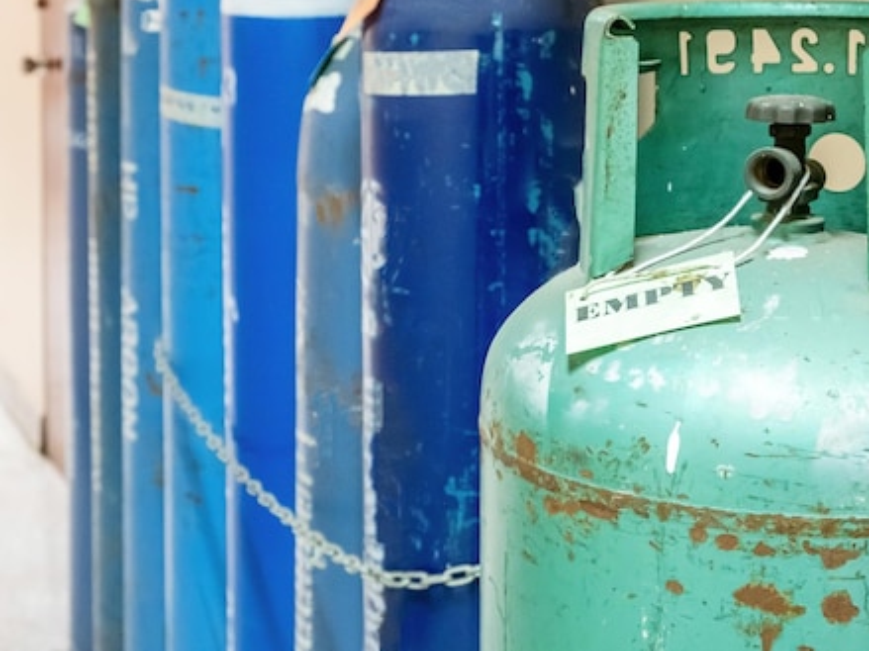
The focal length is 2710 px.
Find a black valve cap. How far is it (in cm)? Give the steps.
Location: (790, 109)
Endpoints: (745, 107), (834, 111)
Size in pixels = √((834 - 745)² + (111 - 107)²) = 89 px
True size ≈ 4.6 cm
Distance from the camera = focal length · true size / size in pixels = 2710 · 4.6 / 89 = 140.1 cm
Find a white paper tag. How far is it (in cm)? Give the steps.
Location: (652, 303)
Endpoints: (565, 327), (735, 281)
Size in pixels = √((735 - 565)² + (327 - 281)²) = 176 px
True size ≈ 9.0 cm
Distance from the camera = focal length · true size / size in pixels = 2710 · 9.0 / 176 = 138.6 cm
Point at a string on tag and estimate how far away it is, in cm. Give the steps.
Location: (693, 240)
Endpoints: (626, 274), (751, 196)
Size in pixels = √((751 - 626)² + (274 - 196)²) = 147 px
True size ≈ 7.8 cm
Distance from the camera = focal length · true size / size in pixels = 2710 · 7.8 / 147 = 143.8 cm
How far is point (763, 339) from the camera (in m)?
1.346
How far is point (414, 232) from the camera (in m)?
1.785
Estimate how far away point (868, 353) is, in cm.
134.0
